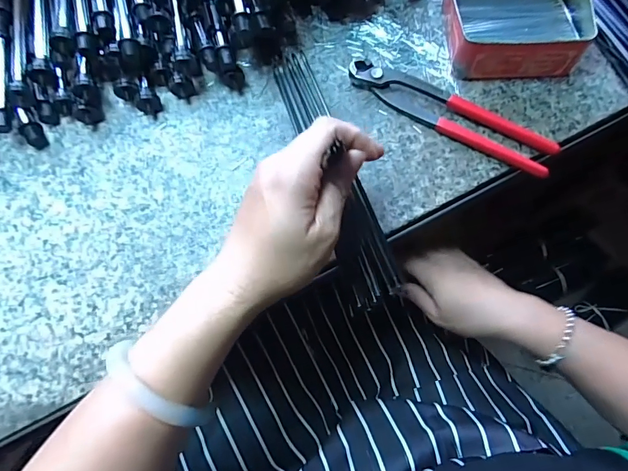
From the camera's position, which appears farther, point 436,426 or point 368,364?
point 368,364

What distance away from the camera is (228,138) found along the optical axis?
375 mm

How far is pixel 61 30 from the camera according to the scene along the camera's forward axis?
0.38 metres

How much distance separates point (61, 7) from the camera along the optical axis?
393 millimetres

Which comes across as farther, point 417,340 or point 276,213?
point 417,340

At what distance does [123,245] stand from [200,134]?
113mm

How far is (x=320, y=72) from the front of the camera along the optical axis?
1.262ft

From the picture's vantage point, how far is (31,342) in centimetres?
34.4

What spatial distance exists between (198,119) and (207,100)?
0.065 feet

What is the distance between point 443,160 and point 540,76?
5.04 inches

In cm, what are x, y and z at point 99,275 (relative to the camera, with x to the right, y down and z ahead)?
(-16.6, 3.1, 35.3)

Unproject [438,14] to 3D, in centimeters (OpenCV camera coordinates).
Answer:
(12.5, -22.1, 39.0)

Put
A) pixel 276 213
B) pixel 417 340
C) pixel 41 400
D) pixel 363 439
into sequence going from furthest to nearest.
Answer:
pixel 417 340 > pixel 363 439 > pixel 41 400 > pixel 276 213

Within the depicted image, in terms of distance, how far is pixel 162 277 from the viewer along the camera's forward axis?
346 mm

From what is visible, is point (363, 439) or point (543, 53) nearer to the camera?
point (543, 53)

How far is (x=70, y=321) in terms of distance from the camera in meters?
0.35

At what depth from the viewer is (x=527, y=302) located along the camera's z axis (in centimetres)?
34.4

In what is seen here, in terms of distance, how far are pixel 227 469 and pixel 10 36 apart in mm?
442

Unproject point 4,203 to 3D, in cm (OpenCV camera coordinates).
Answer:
(-25.0, -2.7, 37.8)

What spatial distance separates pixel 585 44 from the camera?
31.8 cm

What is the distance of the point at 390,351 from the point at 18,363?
31.8 cm

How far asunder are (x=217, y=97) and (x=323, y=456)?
0.35 metres

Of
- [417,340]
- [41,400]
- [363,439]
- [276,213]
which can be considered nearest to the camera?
[276,213]
